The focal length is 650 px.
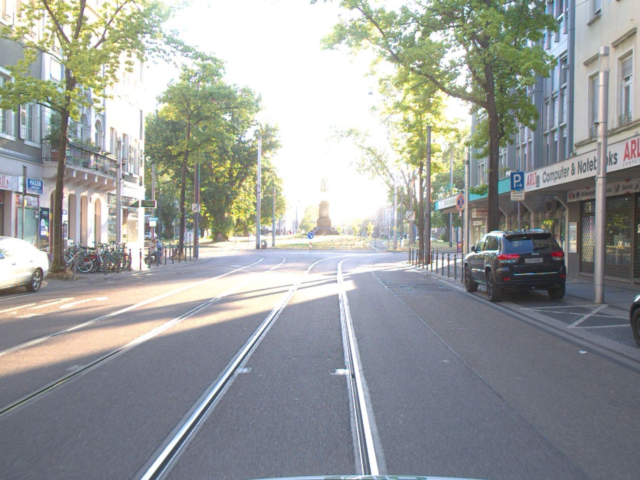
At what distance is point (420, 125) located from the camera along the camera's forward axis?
3935cm

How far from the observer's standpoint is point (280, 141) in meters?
78.5

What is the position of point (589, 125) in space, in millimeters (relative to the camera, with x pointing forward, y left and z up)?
(24262, -10276, 4159)

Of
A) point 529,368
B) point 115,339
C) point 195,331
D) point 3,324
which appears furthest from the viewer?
point 3,324

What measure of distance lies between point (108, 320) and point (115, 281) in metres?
11.6

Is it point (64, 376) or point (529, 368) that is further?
point (529, 368)

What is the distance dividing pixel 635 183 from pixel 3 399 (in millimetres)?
19370

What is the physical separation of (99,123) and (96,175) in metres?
4.83

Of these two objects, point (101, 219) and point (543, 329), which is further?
point (101, 219)

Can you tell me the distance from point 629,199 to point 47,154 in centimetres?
2472

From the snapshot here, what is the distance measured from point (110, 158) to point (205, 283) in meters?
17.4

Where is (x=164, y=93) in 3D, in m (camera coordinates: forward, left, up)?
(41.56, 9.92, 8.96)

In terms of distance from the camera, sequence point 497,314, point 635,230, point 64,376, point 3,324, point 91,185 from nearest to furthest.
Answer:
point 64,376 < point 3,324 < point 497,314 < point 635,230 < point 91,185

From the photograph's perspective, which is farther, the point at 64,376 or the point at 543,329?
the point at 543,329

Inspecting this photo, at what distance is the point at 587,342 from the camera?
398 inches

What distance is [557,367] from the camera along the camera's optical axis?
310 inches

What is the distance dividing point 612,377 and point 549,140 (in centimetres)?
2517

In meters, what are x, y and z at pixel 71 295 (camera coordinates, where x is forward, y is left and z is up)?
(17.16, 6.50, -1.37)

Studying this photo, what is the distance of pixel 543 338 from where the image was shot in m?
10.4

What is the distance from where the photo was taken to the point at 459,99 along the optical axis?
74.8 feet

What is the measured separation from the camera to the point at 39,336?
10.0m

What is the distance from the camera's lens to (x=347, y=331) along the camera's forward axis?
10.7m

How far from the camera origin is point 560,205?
2789 centimetres
